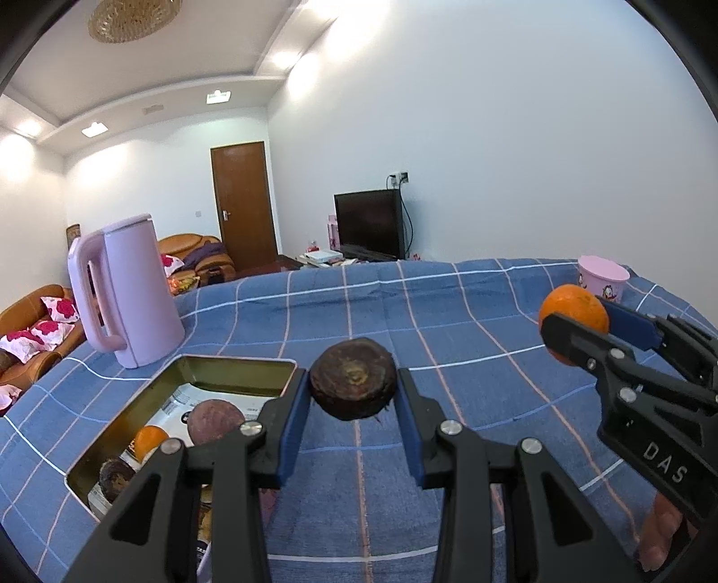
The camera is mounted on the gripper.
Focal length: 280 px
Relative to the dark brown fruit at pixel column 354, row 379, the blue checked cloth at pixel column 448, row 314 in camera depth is farther.
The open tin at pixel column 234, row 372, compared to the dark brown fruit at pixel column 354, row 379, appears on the left side in the image.
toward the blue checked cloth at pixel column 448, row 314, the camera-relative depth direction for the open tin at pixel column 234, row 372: farther
